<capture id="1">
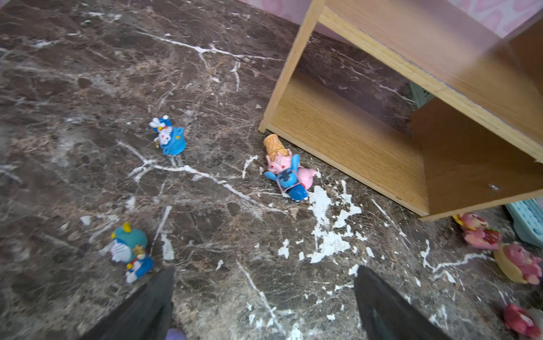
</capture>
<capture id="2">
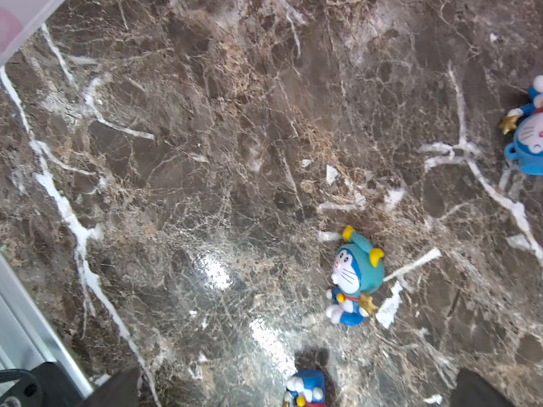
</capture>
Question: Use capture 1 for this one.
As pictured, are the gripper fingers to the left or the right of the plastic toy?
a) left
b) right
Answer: b

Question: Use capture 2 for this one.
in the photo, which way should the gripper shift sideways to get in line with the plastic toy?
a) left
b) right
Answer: b

